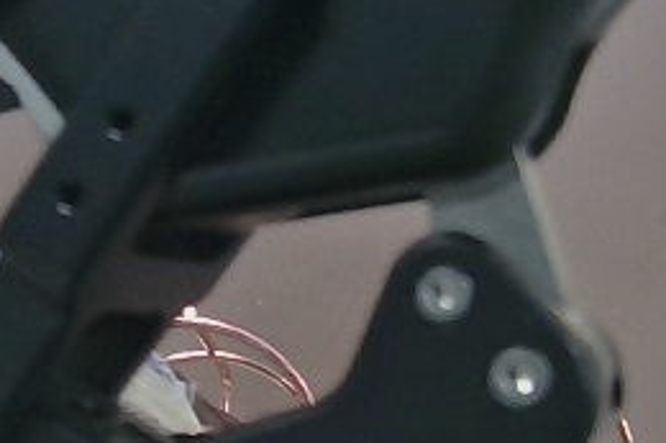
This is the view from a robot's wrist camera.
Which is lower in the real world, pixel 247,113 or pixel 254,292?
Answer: It's pixel 254,292.
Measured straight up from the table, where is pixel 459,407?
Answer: It's 34.3 centimeters up.
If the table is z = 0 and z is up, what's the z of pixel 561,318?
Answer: Its height is 35.0 centimeters.
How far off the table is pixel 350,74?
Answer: It's 35.3 centimeters up.
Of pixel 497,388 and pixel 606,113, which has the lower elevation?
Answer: It's pixel 606,113.
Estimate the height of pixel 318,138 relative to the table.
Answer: Its height is 34.9 centimeters.
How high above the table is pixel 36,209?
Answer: It's 33.8 centimeters up.
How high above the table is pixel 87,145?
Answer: It's 34.4 centimeters up.
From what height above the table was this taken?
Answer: It's 47.4 centimeters up.
